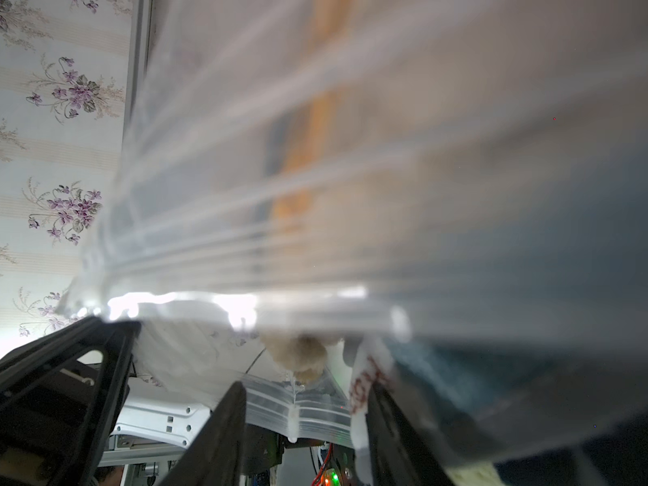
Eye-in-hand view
Tell me how far it is between point (x=23, y=142) and point (x=11, y=173). Measure in cm. Round it. Just the number. 6
Measure the straight-line distance from point (x=171, y=405) to point (x=17, y=450). Measure in cm. Round it. Just the number. 26
Camera distance of point (x=66, y=239), in cm? Round it. Just the number. 52
Estimate depth: point (x=17, y=450). Measure in cm. Round it. Just the number. 11
Would you say point (x=127, y=58) lies more than 80 cm from where the camera is? No.
Q: distance between point (x=42, y=403) and point (x=127, y=58), in cm? Round it. Just the number. 68
